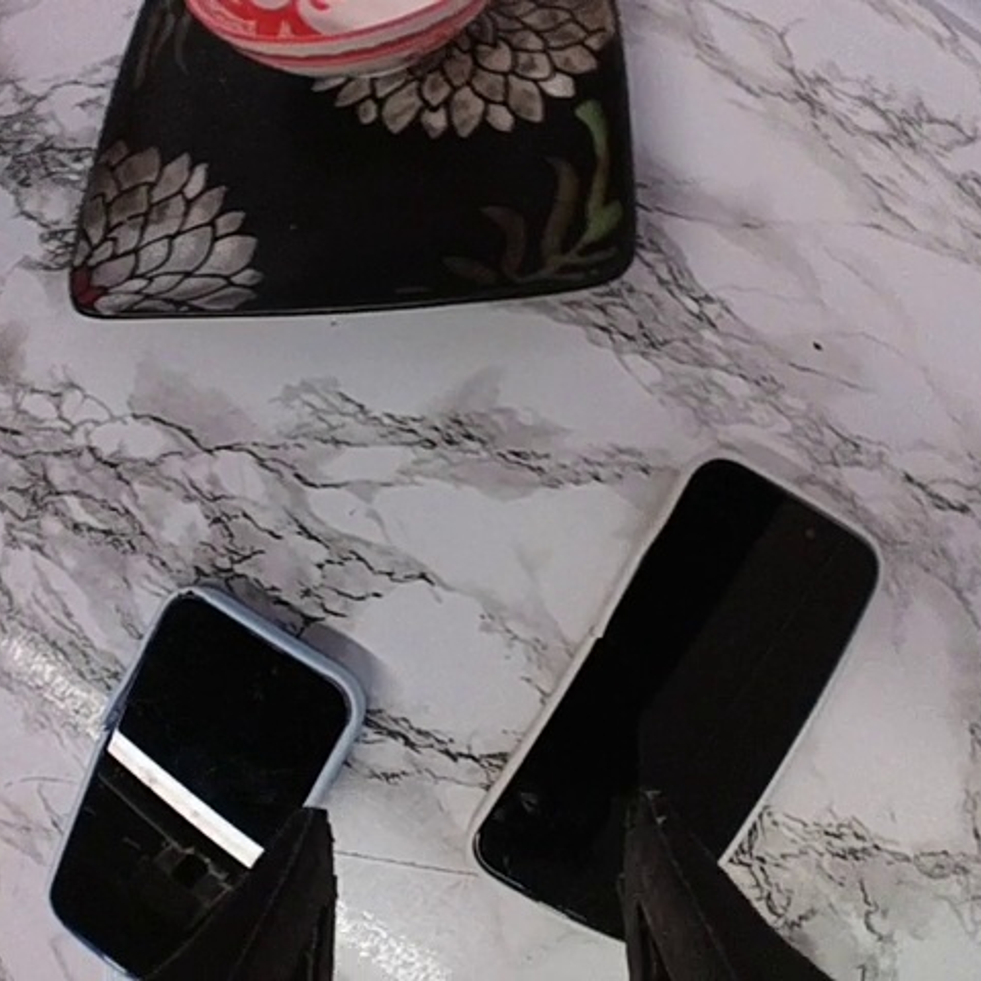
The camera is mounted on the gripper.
1. Which way is the phone seen at (689, 699) from the gripper, left or right?
right
2. What is the projected distance from the fingertips to the phone seen at (689, 699) along the approach direction?
8.6 cm
